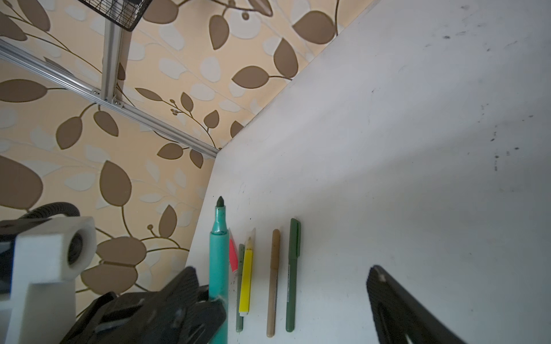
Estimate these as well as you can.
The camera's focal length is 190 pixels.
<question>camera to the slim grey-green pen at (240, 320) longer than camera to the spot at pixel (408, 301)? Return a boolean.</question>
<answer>true</answer>
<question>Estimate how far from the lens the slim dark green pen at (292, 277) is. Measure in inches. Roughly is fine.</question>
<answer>Measured from the camera, the slim dark green pen at (292, 277) is 11 in away.</answer>
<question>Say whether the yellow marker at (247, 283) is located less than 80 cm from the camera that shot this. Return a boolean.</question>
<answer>true</answer>
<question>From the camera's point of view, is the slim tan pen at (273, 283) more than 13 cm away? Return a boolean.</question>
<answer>true</answer>
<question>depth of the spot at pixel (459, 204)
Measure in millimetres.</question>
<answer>The camera is separated from the spot at pixel (459, 204) by 174 mm.</answer>
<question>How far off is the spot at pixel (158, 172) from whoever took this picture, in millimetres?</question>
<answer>From the lens, the spot at pixel (158, 172) is about 741 mm away.</answer>
